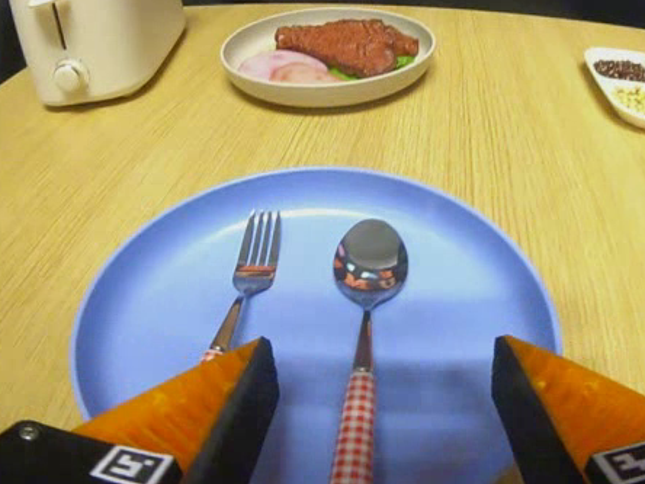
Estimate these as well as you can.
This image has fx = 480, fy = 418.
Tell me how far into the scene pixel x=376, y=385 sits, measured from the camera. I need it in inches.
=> 7.4 in
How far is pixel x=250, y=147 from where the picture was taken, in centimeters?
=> 33.0 cm
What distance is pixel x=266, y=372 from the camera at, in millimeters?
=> 154 mm
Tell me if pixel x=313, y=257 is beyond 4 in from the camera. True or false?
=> true
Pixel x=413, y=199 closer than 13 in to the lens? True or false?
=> true
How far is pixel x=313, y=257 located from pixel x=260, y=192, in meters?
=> 0.051 m
